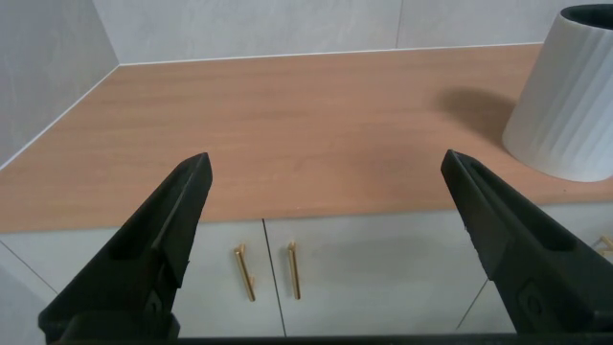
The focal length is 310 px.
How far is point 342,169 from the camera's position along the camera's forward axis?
1.530 feet

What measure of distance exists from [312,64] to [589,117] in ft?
2.00

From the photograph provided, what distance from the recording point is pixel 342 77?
2.478ft

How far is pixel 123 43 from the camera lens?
842mm

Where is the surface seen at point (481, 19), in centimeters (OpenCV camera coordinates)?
(48.7, -43.1, 84.0)

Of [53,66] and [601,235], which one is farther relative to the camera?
[53,66]

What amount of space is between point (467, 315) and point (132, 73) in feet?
3.41

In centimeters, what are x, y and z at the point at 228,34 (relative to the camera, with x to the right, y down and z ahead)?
(-20.6, -38.5, 84.2)

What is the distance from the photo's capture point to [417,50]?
88.7 cm

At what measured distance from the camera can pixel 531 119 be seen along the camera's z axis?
1.419ft

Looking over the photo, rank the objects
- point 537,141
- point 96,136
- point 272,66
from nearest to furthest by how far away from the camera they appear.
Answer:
point 537,141 → point 96,136 → point 272,66

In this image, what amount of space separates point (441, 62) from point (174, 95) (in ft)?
2.21

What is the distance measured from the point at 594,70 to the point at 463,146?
0.18m

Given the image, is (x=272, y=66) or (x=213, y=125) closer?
(x=213, y=125)

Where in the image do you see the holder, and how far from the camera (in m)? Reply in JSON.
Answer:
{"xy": [565, 105], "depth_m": 0.389}

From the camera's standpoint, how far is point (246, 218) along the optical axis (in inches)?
16.12

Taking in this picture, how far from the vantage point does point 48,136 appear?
1.905 feet

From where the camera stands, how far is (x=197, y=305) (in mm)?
608
